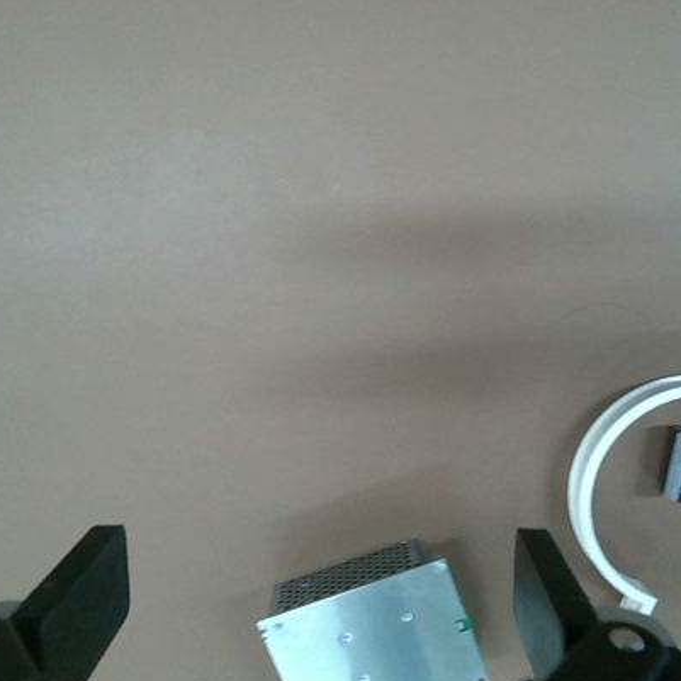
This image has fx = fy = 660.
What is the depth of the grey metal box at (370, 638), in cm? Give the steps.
Actual span ≈ 13.0 cm
Edges: (277, 670), (464, 607)
Apparent span = sqrt((464 - 277)^2 + (670 - 607)^2) = 197 px
Depth = focal length * actual span / apparent span = 660 * 13.0 / 197 = 43.6 cm
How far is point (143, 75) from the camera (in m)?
0.415
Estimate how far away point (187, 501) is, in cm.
45.5
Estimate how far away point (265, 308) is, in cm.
43.7
